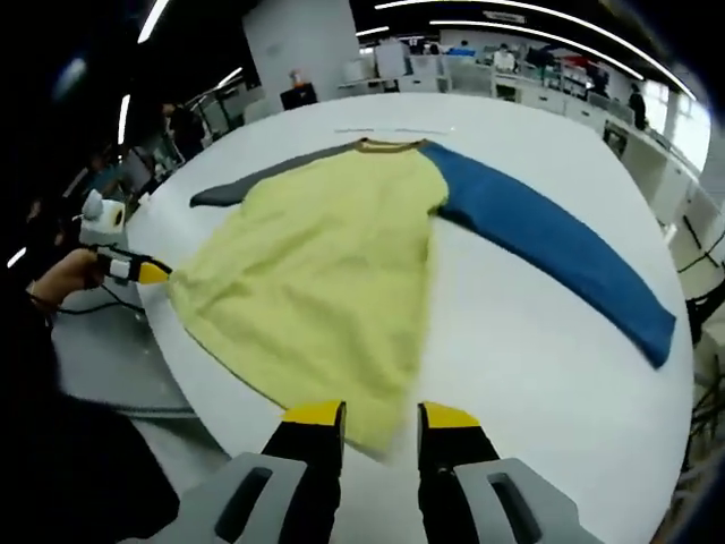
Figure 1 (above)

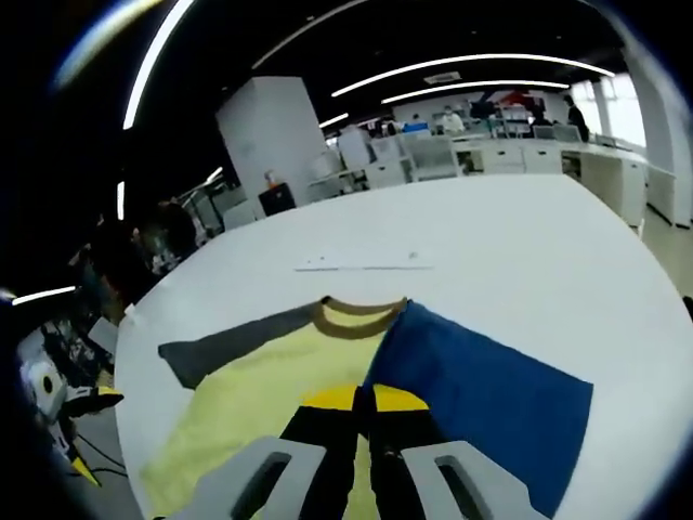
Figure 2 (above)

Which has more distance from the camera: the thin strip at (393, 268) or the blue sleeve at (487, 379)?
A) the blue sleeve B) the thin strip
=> B
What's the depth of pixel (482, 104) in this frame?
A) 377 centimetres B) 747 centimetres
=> A
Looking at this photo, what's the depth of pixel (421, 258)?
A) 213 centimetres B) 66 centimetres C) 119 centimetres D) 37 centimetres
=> D
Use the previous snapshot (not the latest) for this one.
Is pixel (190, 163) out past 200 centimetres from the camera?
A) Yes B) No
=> B
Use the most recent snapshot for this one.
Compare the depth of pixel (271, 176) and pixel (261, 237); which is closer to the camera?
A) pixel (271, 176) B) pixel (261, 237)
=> B
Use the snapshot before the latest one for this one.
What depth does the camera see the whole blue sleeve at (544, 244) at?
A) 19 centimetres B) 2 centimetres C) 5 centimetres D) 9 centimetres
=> A
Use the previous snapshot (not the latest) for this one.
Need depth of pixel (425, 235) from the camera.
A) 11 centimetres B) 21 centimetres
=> B
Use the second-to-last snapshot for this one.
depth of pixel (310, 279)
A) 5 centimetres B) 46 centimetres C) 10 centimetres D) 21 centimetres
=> D
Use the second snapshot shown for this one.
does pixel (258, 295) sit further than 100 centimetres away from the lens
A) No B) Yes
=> A
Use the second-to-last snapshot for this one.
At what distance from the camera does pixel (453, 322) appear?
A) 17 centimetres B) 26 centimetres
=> A
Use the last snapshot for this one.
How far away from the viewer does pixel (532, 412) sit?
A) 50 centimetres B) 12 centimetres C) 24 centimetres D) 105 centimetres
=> B
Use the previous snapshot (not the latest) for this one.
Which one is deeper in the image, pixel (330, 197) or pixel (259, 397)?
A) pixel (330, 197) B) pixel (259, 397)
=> A
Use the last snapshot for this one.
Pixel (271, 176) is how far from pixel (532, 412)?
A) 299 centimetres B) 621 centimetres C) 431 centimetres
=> A
